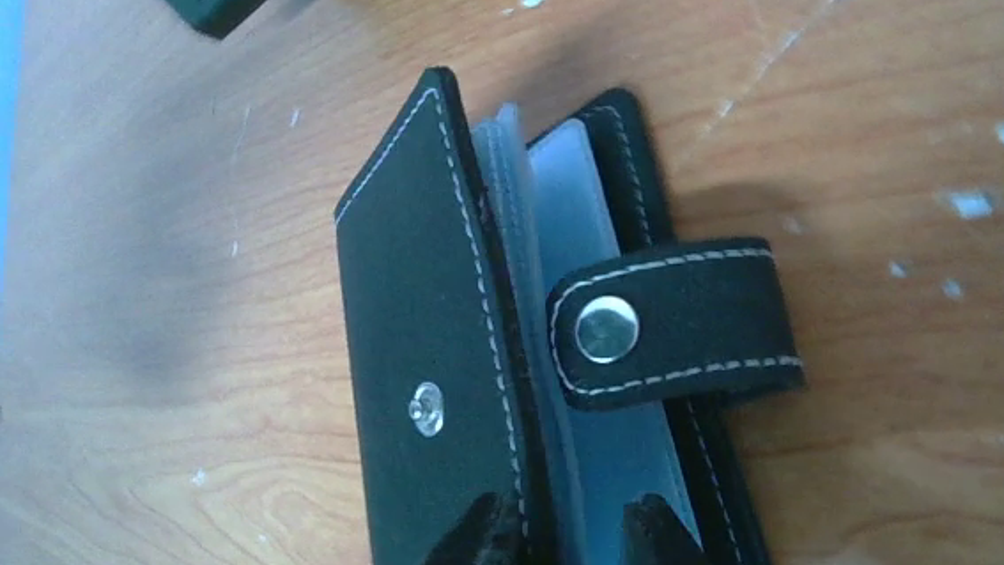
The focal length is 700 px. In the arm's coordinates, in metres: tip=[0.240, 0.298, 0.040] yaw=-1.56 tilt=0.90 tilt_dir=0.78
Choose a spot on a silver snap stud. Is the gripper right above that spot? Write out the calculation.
Silver snap stud: pixel (608, 326)
Going straight down, the gripper lands at: (576, 524)
Offset right in the image ~ 0.004 m
Offset up in the image ~ 0.027 m
Image right, in the arm's axes = (cos(yaw), sin(yaw)) = (cos(-1.56), sin(-1.56)) = (0.011, -1.000)
Image up, in the arm's axes = (-sin(yaw), cos(yaw)) = (1.000, 0.011)
Move = offset right * image right + offset up * image up = 0.004 * (0.011, -1.000) + 0.027 * (1.000, 0.011) = (0.027, -0.004) m
Goal = tip + move = (0.240, 0.298) + (0.027, -0.004) = (0.267, 0.294) m
Length of the move = sqrt(0.027**2 + (-0.004)**2) = 0.027 m
Lined up (within 0.02 m)? 0.027 >= 0.02, so no
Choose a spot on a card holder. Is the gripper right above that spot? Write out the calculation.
Card holder: pixel (470, 229)
Going straight down, the gripper lands at: (576, 524)
Offset right in the image ~ -0.013 m
Offset up in the image ~ 0.042 m
Image right, in the arm's axes = (cos(yaw), sin(yaw)) = (cos(-1.56), sin(-1.56)) = (0.011, -1.000)
Image up, in the arm's axes = (-sin(yaw), cos(yaw)) = (1.000, 0.011)
Move = offset right * image right + offset up * image up = -0.013 * (0.011, -1.000) + 0.042 * (1.000, 0.011) = (0.042, 0.013) m
Goal = tip + move = (0.240, 0.298) + (0.042, 0.013) = (0.282, 0.311) m
Length of the move = sqrt(0.042**2 + 0.013**2) = 0.044 m
Lined up (within 0.02 m)? 0.044 >= 0.02, so no
